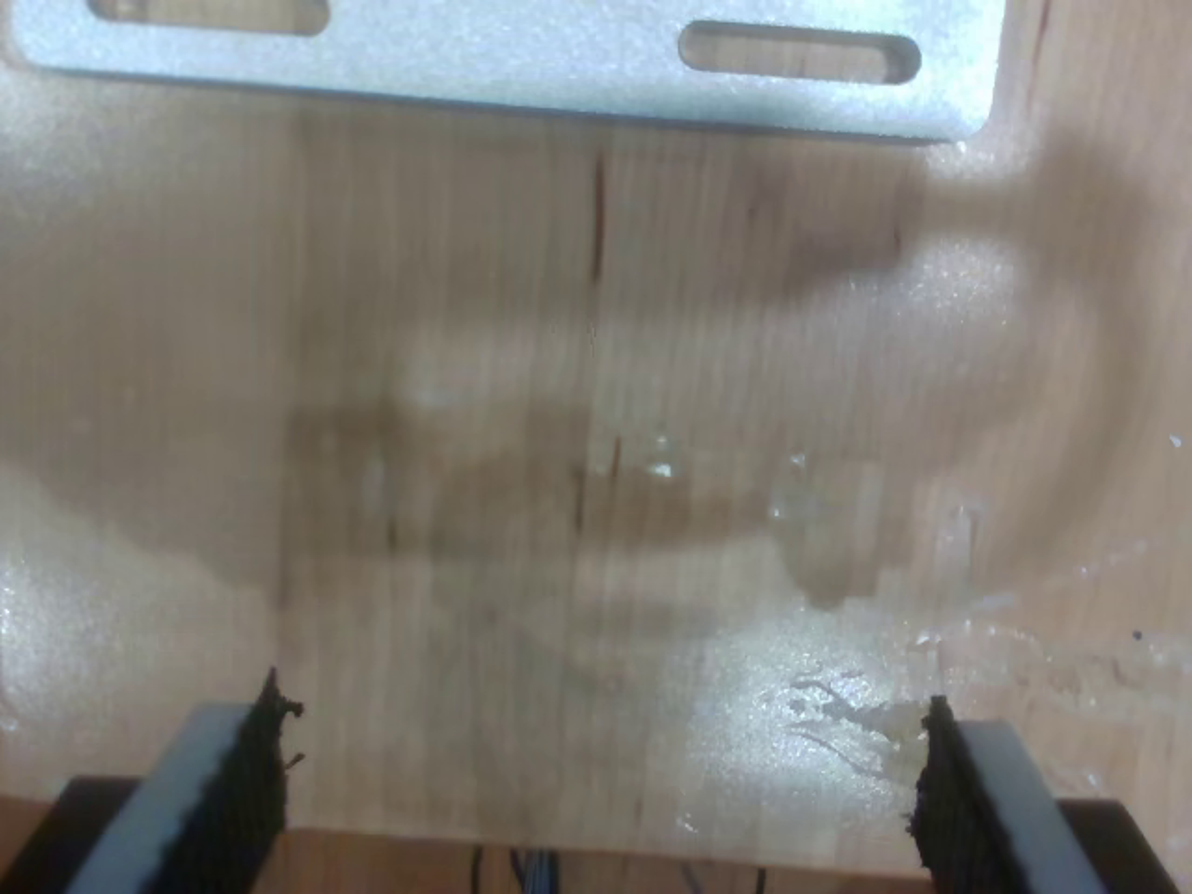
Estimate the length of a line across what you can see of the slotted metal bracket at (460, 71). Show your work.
True size: about 12.2 cm
Opposite edges: (60, 71), (997, 71)
Size in the image = 997 - 60 = 937 px
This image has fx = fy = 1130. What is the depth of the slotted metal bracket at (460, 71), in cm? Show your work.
Distance = focal length * true size / size in the image = 1130 * 12.2 / 937 = 14.7 cm
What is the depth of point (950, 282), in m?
0.158
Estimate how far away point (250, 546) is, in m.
0.165
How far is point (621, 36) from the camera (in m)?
0.148
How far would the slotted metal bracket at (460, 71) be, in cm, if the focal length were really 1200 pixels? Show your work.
Distance = focal length * true size / size in the image = 1200 * 12.2 / 937 = 15.6 cm
